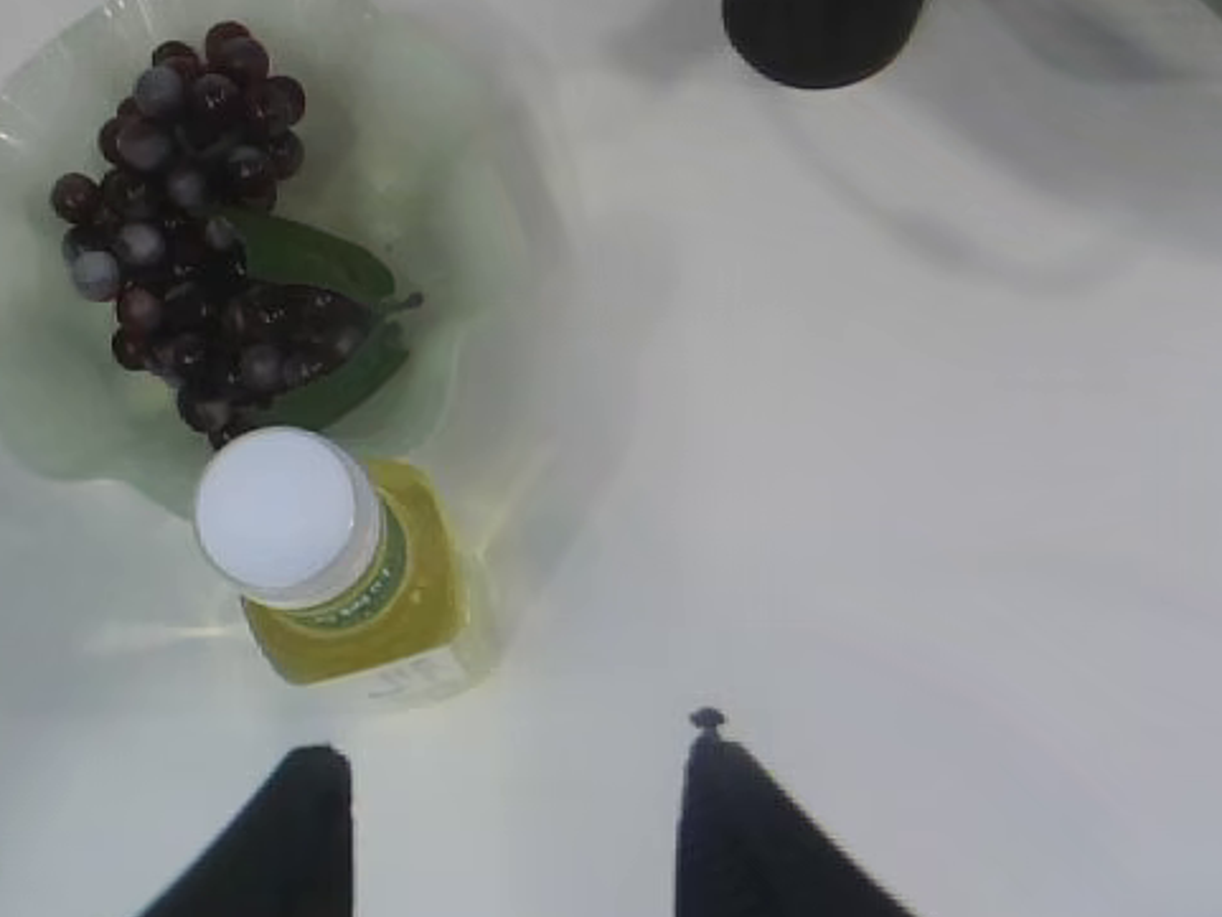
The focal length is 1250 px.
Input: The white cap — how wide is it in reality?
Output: 1.7 inches
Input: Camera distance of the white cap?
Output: 11.1 inches
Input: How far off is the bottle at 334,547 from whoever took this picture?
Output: 11.0 inches
